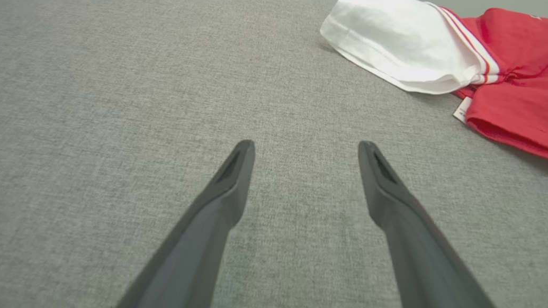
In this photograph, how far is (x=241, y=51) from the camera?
20.6 cm

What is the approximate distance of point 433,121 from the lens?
0.178 metres

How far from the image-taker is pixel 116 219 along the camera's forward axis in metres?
0.128

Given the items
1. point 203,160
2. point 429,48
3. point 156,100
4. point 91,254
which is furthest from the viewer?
point 429,48

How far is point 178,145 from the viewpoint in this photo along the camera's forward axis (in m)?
0.151

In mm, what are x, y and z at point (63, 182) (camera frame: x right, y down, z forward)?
(-103, 14, 135)

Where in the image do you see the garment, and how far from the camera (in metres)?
(490, 63), 0.183 metres

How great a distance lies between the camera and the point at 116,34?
0.206 metres

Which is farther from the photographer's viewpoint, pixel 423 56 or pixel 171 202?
pixel 423 56

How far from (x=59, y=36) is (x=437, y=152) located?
0.289 m

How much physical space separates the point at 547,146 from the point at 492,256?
0.300 feet

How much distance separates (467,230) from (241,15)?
251 mm

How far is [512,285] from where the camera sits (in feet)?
0.399

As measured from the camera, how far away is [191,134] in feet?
0.512

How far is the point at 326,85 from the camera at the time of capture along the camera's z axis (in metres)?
0.191

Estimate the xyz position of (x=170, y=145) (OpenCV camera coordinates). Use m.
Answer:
(-0.057, -0.005, 0.151)

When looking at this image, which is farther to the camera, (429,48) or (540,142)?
(429,48)

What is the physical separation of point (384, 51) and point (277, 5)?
136mm
